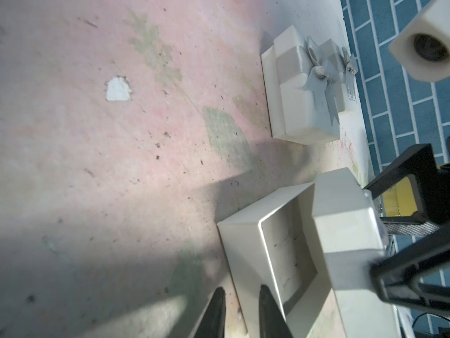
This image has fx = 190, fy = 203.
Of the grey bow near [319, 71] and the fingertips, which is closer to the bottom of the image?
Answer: the fingertips
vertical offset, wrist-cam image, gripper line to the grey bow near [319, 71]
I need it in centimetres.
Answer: up: 9.3
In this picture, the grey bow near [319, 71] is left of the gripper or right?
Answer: right
